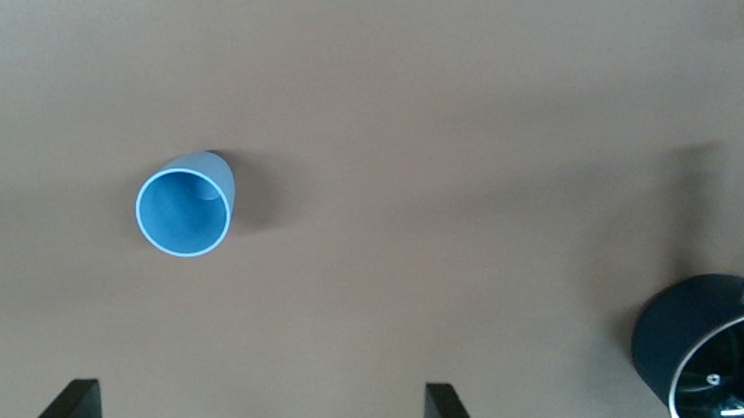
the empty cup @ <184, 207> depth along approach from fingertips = 36.5 centimetres
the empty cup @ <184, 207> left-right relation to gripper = Left
